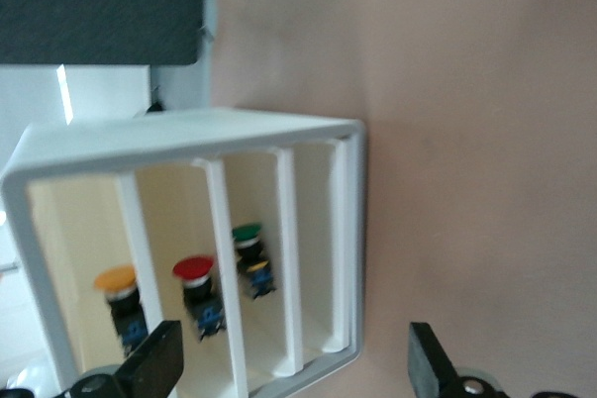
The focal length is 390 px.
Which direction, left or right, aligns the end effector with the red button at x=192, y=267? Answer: Should be left.
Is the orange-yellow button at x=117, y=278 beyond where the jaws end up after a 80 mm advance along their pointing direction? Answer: yes
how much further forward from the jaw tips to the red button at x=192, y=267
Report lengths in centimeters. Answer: That'd be 20.6 cm.
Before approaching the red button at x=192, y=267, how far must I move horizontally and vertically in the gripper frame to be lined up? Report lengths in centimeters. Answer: In the end effector's frame, pointing the fingers straight at the red button at x=192, y=267 calls for a shift of 11.4 cm left and 2.3 cm down.
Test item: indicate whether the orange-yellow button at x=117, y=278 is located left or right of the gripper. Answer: Left!
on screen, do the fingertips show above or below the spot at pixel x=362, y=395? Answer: In the photo, the fingertips are above the spot at pixel x=362, y=395.
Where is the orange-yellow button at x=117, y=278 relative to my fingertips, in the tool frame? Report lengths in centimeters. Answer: Shift 16.9 cm left, 2.4 cm down and 17.1 cm forward.
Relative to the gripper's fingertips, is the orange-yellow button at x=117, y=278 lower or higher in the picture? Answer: In the picture, the orange-yellow button at x=117, y=278 appears higher than the gripper's fingertips.
